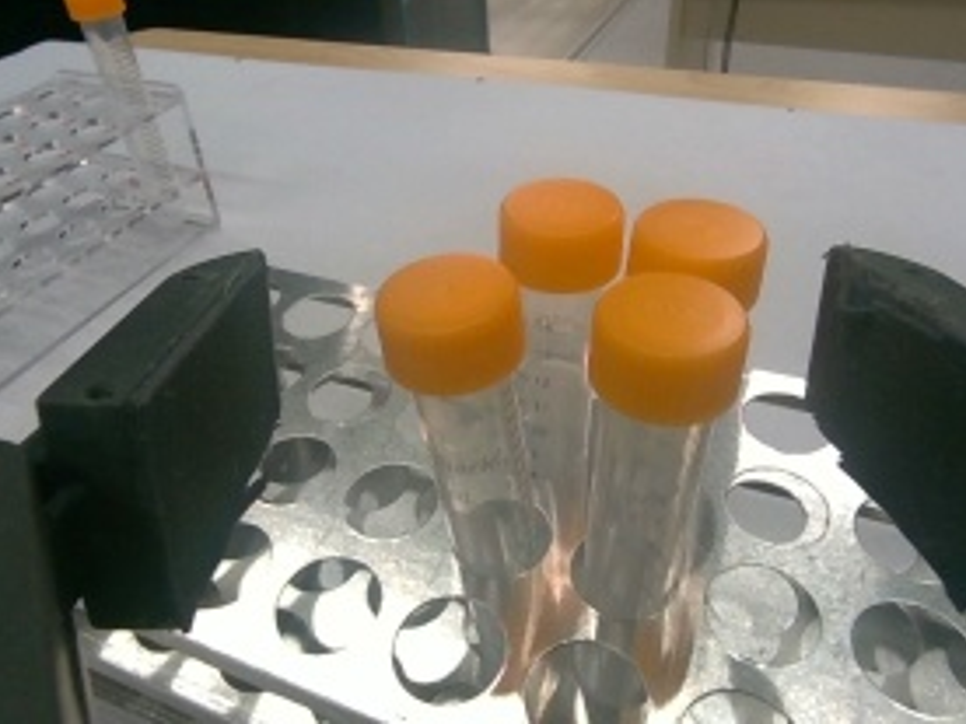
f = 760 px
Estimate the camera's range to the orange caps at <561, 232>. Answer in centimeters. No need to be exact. approximately 12 centimeters
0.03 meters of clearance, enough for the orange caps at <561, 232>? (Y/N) Y
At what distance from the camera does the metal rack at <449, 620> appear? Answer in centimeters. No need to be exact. approximately 13 centimeters
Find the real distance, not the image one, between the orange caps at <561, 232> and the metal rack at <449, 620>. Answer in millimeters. approximately 69 millimeters
